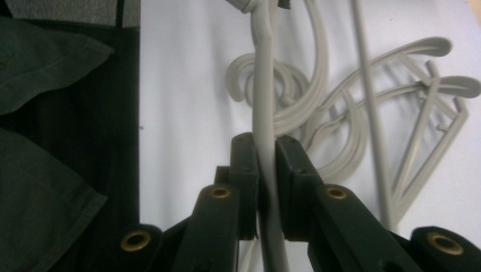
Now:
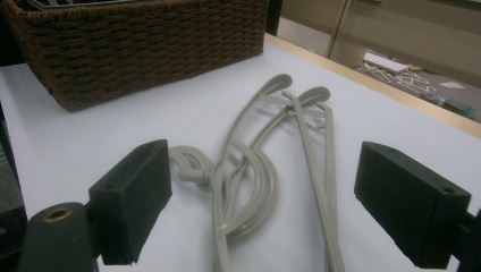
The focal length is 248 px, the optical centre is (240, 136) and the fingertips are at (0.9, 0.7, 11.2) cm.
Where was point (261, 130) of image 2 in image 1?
[377, 94]
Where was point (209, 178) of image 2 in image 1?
[308, 119]
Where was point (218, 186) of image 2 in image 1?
[310, 132]
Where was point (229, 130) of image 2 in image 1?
[348, 78]
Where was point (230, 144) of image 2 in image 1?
[341, 94]
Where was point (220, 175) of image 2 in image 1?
[316, 122]
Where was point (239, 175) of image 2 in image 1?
[331, 129]
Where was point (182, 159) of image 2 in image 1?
[289, 82]
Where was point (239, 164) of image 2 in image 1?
[337, 120]
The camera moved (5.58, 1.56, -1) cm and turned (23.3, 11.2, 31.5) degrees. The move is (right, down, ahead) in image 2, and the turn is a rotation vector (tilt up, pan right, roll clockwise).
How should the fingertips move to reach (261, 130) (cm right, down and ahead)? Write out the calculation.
Same point in image 1: (377, 94)
Lens distortion: small
With the camera's turn undone = (377, 94) rotated by (-23.3, -11.2, -31.5) degrees = (306, 144)
Disparity in x = 306 - 261 = 45 px
Pixels from centre = 306 - 240 = 66 px
Depth = (focal length * move right - pixels from centre * move ahead) / disparity = (248 * 5.58 - 66 * (-1)) / 45 = (1383.84 - (-66)) / 45 = 1449.84 / 45 = 32.2 cm
Right of the camera = (x - centre x) * depth / focal length = (261 - 240) * 32.2 / 248 = 2.7 cm
Down from the camera = (y - centre y) * depth / focal length = (130 - 136) * 32.2 / 248 = -0.8 cm
Offset = (right, down, depth) - fingertips = (2.7, -0.8, 32.2) - (0.9, 0.7, 11.2) = (1.8, -1.5, 21.0) cm
Between the fingers? no
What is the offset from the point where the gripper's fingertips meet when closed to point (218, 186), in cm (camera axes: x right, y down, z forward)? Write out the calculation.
Same point in image 1: (310, 132)
Lens distortion: small
With the camera's turn undone = (310, 132) rotated by (-23.3, -11.2, -31.5) degrees = (279, 206)
Disparity in x = 279 - 218 = 61 px
Pixels from centre = 279 - 240 = 39 px
Depth = (focal length * move right - pixels from centre * move ahead) / disparity = (248 * 5.58 - 39 * (-1)) / 61 = (1383.84 - (-39)) / 61 = 1422.84 / 61 = 23.3 cm
Right of the camera = (x - centre x) * depth / focal length = (218 - 240) * 23.3 / 248 = -2.1 cm
Down from the camera = (y - centre y) * depth / focal length = (186 - 136) * 23.3 / 248 = 4.7 cm
Offset = (right, down, depth) - fingertips = (-2.1, 4.7, 23.3) - (0.9, 0.7, 11.2) = (-3.0, 4.0, 12.1) cm
Between the fingers? no
